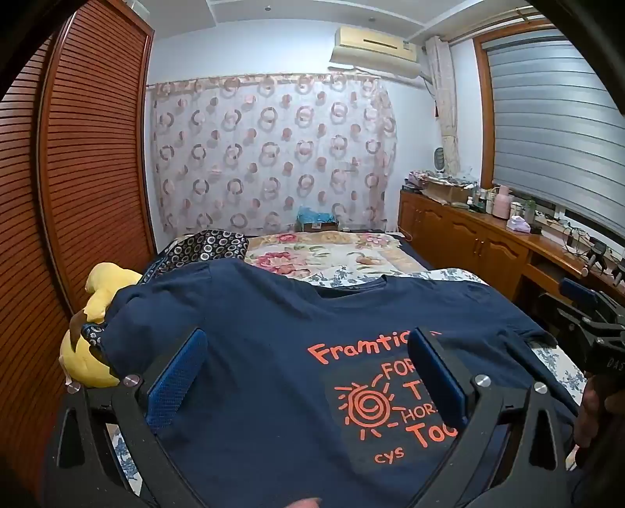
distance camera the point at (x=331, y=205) I'd say 211.2 cm.
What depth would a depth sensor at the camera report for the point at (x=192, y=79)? Depth: 145.1 cm.
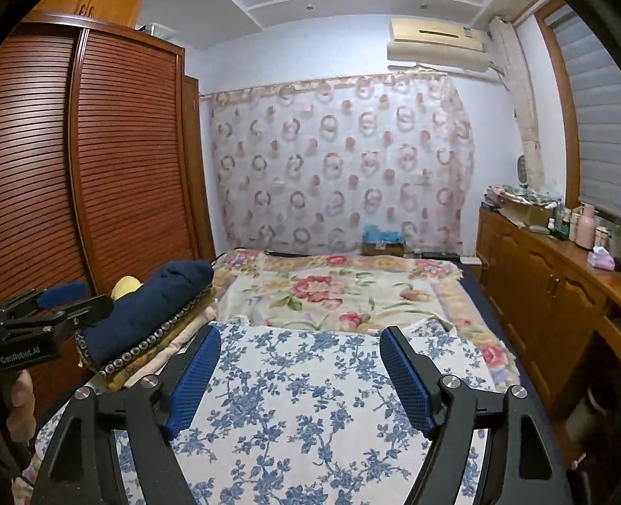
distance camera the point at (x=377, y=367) I'd say 32.4 cm.
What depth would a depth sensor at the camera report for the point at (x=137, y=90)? Depth: 78.2 cm.
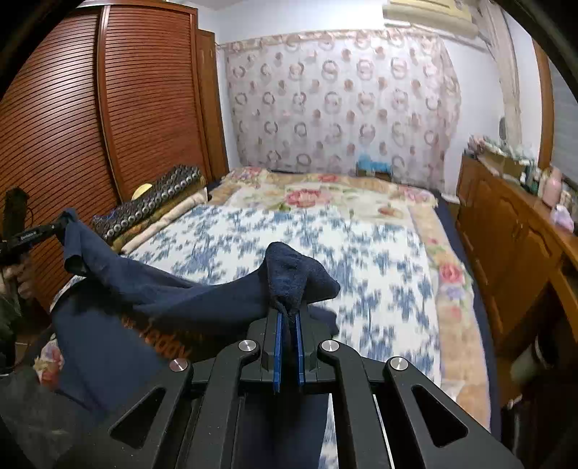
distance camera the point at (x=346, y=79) I'd say 149.5 cm.
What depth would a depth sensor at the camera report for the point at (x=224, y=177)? Depth: 143.4 cm.
